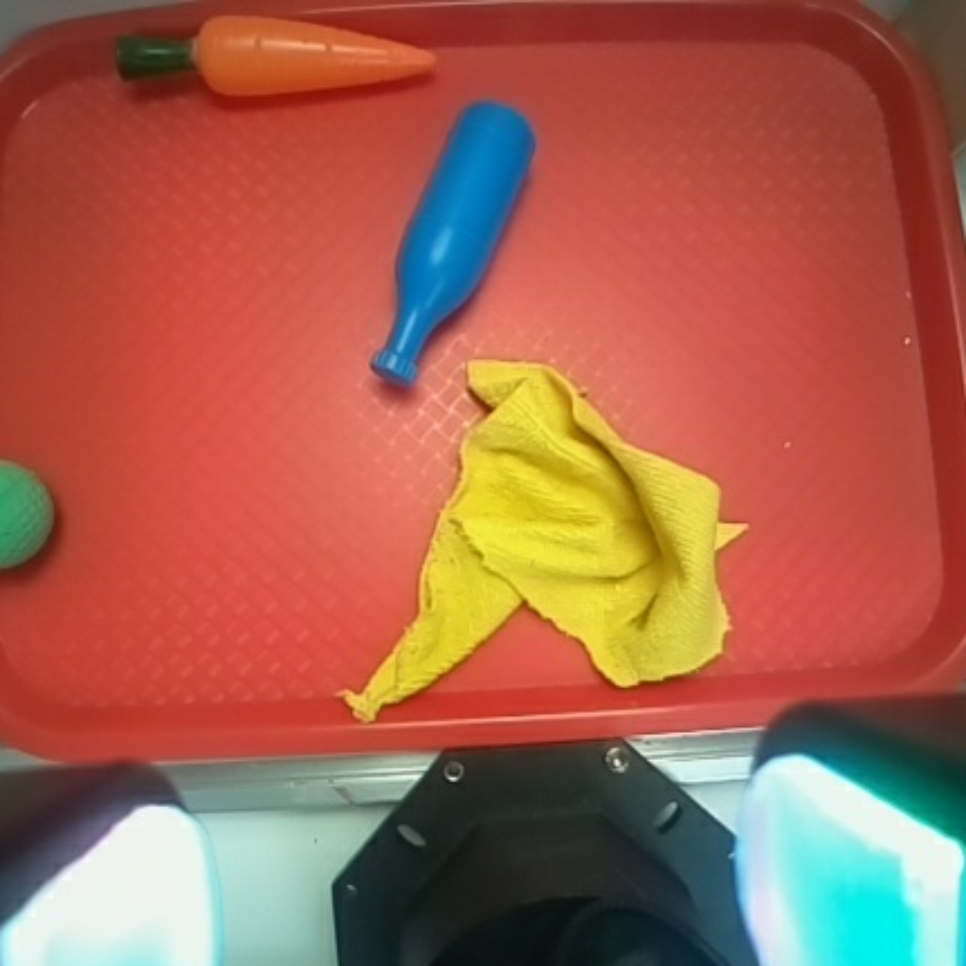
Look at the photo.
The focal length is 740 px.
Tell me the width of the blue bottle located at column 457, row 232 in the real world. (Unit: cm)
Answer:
Approximately 3.4 centimeters
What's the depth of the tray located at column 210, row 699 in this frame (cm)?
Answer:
Approximately 28.6 centimeters
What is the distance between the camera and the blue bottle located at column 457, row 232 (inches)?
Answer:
Approximately 10.8 inches
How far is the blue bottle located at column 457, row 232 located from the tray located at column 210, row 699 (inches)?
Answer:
Approximately 7.9 inches
